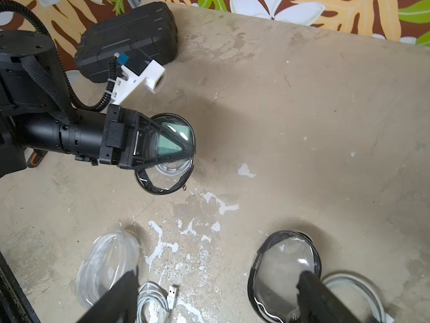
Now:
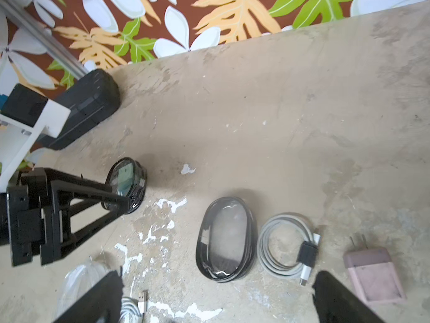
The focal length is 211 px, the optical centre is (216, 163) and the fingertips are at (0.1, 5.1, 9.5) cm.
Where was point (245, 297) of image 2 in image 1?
out of view
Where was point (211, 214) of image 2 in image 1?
[272, 242]
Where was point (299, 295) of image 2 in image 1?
out of view
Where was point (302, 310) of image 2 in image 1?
out of view
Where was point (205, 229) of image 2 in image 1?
[260, 253]
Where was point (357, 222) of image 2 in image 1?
out of view
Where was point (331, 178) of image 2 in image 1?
[421, 258]
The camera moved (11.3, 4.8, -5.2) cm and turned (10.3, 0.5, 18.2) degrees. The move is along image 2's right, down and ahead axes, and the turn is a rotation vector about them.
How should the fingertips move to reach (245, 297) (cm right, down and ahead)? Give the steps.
Match in image 1: out of view, so can't triangulate
Depth ≈ 27.3 cm
Right of the camera ≈ 3.8 cm
Down from the camera ≈ 16.2 cm
Offset = (right, down, depth) - fingertips = (3.8, 16.2, 27.3) - (0.1, 5.1, 9.5) = (3.7, 11.1, 17.8) cm
Between the fingers? no
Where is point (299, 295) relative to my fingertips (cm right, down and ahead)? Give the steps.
Match in image 1: out of view, so can't triangulate
Depth ≈ 25.1 cm
Right of the camera ≈ 9.9 cm
Down from the camera ≈ 14.7 cm
Offset = (right, down, depth) - fingertips = (9.9, 14.7, 25.1) - (0.1, 5.1, 9.5) = (9.8, 9.6, 15.6) cm
Between the fingers? no
